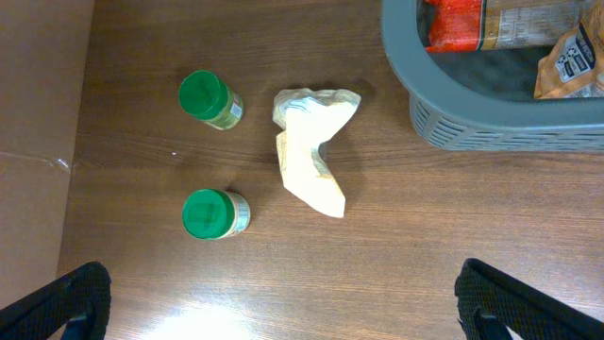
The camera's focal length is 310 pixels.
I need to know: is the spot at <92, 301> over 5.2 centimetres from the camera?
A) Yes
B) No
A
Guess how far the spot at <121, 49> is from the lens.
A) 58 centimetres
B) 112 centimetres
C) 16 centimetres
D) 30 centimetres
A
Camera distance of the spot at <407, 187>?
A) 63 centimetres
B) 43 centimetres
B
